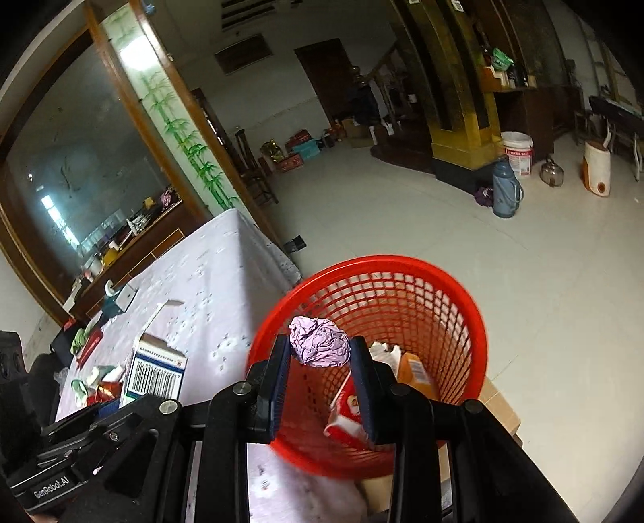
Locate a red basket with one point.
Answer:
(463, 298)
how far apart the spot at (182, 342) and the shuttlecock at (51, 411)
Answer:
No shuttlecock visible
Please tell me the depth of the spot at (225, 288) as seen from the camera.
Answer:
0.394 metres
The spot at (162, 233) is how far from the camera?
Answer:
1.072 metres
